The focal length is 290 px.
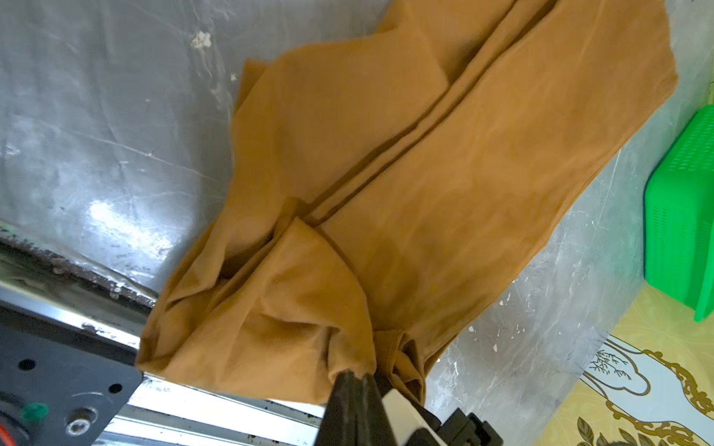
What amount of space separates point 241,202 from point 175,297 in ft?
0.192

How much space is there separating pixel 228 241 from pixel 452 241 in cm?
17.6

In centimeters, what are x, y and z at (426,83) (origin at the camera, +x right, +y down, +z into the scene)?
(4.4, -8.4, 18.7)

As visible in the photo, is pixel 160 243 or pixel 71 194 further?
pixel 160 243

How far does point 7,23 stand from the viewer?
0.110m

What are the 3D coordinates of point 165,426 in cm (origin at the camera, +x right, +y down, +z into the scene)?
(-12.8, 12.7, 18.7)

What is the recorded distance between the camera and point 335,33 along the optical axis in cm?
17.3

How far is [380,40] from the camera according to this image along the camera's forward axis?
175 millimetres

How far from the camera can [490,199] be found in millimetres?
256

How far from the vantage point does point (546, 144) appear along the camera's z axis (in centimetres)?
26.8

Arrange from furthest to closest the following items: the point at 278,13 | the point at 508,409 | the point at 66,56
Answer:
the point at 508,409 > the point at 278,13 > the point at 66,56

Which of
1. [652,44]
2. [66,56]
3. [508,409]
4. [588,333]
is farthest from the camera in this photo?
[588,333]

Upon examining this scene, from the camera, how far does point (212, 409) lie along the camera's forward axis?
0.201m

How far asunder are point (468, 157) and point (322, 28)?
0.435 feet

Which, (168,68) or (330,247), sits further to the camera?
(330,247)

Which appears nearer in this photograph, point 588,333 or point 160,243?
point 160,243

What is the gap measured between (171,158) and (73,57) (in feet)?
0.166

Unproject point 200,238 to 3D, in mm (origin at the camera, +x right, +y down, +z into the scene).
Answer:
(-90, 8, 163)

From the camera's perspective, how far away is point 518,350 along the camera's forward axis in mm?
433

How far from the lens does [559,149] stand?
0.277m

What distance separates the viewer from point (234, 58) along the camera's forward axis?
0.151m

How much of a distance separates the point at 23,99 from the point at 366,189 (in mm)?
164

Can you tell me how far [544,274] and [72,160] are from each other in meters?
0.486
